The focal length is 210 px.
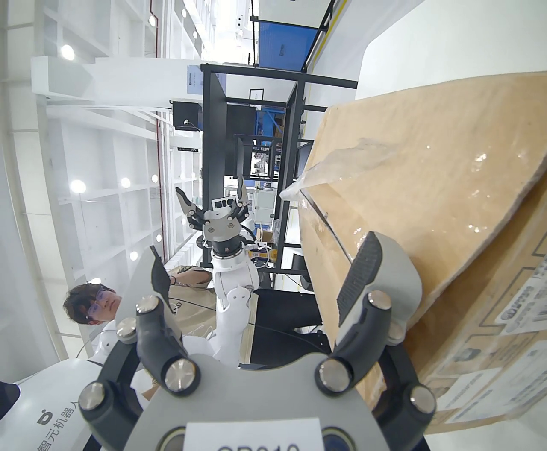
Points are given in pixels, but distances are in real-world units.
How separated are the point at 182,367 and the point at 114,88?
4.89 metres

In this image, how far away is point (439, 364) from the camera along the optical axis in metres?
0.10

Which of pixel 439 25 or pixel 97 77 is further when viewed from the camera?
pixel 97 77

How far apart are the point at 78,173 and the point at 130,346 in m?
5.00

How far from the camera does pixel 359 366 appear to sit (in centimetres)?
6.2

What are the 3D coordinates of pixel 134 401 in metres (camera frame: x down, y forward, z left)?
(0.057, 0.066, 0.044)

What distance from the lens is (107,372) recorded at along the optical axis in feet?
0.22

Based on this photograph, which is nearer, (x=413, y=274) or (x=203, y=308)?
(x=413, y=274)

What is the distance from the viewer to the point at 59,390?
320mm

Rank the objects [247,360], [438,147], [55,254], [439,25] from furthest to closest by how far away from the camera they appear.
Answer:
1. [55,254]
2. [247,360]
3. [439,25]
4. [438,147]

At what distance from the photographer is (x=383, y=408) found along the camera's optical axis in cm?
6.5

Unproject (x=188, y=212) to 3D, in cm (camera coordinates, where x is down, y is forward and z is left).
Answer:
(-2.5, 37.6, 14.4)

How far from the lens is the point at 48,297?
3.27 metres

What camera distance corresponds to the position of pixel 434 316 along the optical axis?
0.10 m

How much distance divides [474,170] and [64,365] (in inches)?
25.10

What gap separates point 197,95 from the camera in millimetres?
3471

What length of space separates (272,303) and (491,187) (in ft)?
2.85

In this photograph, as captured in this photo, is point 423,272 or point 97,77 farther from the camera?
point 97,77

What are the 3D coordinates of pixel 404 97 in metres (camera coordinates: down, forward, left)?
(-0.082, 0.125, -0.087)

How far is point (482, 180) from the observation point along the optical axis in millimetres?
82

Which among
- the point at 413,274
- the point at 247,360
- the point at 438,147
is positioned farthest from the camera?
the point at 247,360

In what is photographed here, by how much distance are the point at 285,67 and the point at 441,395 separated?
4.22 meters

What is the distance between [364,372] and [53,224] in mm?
4491
